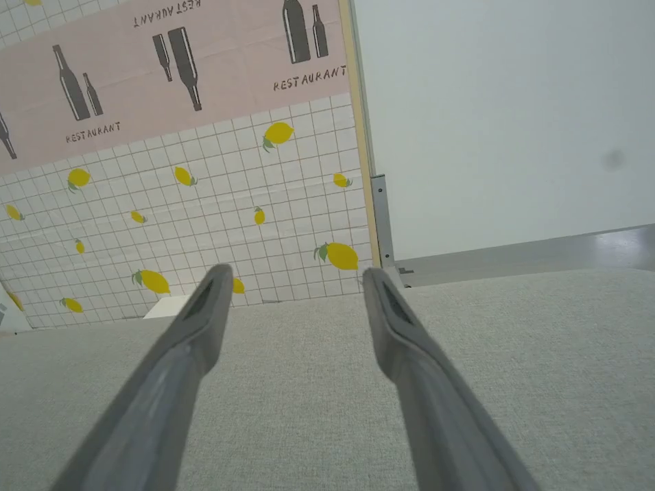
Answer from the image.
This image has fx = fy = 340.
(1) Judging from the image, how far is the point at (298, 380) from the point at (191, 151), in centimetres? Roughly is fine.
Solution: 72 centimetres
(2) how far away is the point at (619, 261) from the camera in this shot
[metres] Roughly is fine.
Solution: 1.10 metres
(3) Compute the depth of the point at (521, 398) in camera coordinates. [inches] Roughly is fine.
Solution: 10 inches
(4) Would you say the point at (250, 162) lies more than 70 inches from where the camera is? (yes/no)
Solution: no
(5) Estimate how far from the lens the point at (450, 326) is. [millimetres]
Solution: 351 millimetres
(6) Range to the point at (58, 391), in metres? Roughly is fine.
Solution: 0.33 metres
